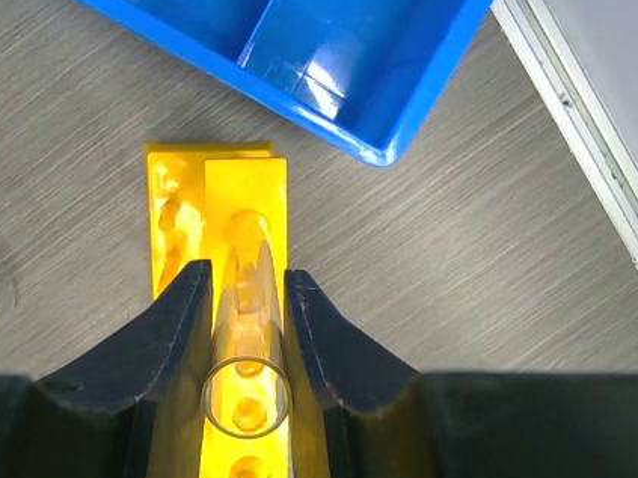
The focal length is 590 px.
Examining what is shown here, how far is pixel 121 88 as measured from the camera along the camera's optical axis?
34.3 cm

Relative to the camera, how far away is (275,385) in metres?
0.118

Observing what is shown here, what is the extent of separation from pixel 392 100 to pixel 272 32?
90 millimetres

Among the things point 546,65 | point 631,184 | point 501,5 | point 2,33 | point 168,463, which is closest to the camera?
point 168,463

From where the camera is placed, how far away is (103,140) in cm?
34.7

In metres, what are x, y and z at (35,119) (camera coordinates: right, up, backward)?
(-0.171, 0.072, -0.338)

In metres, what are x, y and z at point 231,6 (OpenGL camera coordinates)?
(-0.052, 0.138, -0.341)

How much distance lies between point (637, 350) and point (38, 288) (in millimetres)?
405

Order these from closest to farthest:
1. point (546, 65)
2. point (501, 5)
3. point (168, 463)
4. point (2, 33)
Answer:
point (168, 463)
point (2, 33)
point (501, 5)
point (546, 65)

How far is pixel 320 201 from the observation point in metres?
0.377

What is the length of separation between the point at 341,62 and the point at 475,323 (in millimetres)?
194

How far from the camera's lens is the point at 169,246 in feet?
1.111

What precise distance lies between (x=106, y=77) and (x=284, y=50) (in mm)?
109

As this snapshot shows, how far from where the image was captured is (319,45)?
354mm

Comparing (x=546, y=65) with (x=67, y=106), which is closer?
(x=67, y=106)

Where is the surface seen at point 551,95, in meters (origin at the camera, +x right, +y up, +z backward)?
(0.149, 0.093, -0.393)

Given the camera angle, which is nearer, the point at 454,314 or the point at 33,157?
the point at 33,157

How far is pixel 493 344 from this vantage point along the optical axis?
16.36 inches

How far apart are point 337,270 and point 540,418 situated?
35.3cm

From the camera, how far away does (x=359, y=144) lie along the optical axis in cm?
28.6

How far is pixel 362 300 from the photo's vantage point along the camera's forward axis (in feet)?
1.294

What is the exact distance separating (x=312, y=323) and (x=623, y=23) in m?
0.335

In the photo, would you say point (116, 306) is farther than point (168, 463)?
Yes
